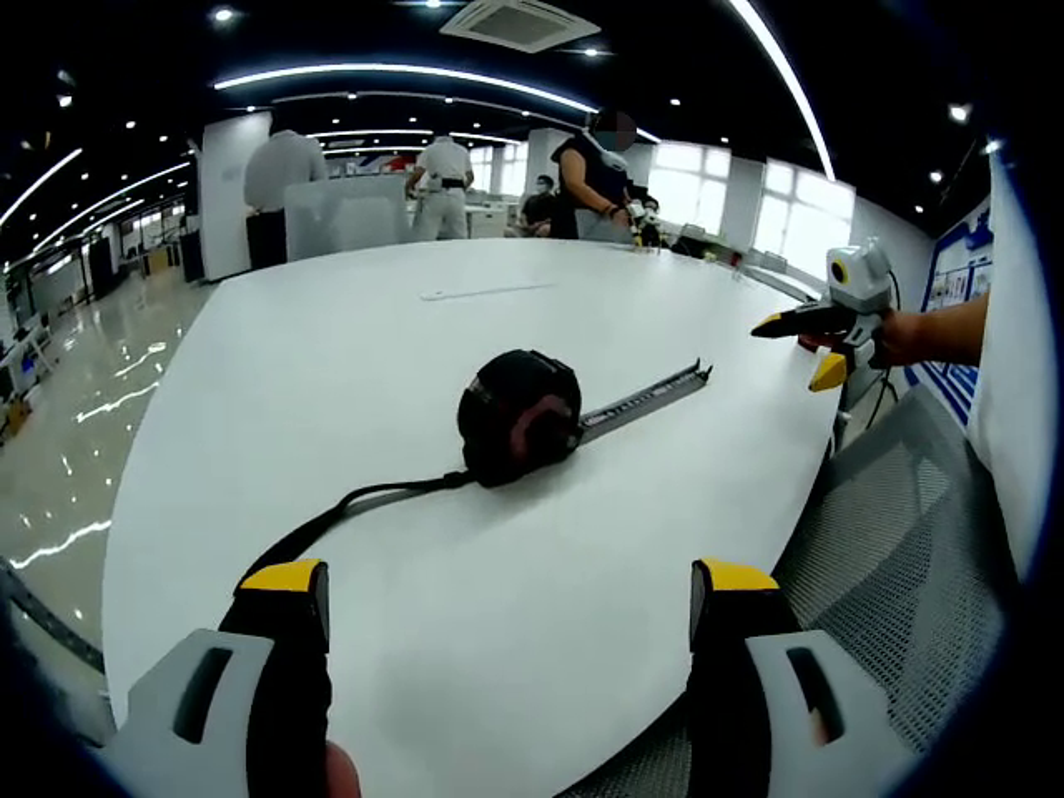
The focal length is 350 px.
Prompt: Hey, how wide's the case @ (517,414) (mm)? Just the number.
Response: 84

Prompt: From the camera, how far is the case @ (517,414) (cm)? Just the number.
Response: 20.7

